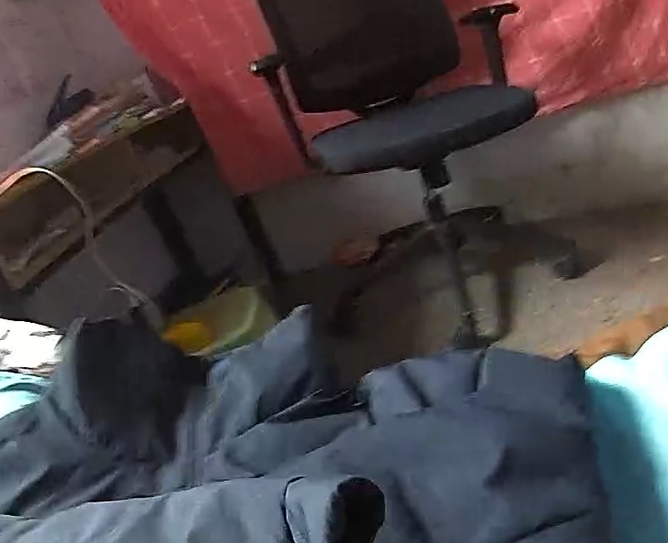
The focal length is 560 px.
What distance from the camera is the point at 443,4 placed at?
134.3 cm

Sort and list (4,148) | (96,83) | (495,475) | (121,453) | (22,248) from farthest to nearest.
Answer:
(96,83)
(4,148)
(22,248)
(121,453)
(495,475)

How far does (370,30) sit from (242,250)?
0.909 m

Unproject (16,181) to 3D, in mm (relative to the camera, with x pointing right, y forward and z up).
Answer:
(-547, 866, 192)

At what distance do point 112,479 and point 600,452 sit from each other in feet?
1.109

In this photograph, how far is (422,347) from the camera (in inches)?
51.54

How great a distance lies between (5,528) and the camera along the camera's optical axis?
29.5 cm

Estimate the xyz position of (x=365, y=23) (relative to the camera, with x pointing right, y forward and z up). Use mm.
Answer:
(82, 1355, 657)

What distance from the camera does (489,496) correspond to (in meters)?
0.252

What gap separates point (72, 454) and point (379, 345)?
1.052 m

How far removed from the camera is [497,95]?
1.184 m

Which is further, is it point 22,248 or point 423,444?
point 22,248

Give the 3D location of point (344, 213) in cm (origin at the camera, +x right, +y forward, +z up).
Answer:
(3.5, 182.1, 19.2)

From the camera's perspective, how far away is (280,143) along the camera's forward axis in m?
1.657

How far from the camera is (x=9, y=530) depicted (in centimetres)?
28.9

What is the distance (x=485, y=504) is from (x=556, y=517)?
3.7 centimetres

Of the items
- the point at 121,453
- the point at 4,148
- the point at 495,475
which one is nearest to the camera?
the point at 495,475

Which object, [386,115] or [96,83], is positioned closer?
[386,115]

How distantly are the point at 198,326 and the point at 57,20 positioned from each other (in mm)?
1334

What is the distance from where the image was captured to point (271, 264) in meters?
1.927

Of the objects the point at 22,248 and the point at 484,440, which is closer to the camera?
the point at 484,440

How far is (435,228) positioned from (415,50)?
0.483 meters

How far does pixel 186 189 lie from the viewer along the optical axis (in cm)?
187.3
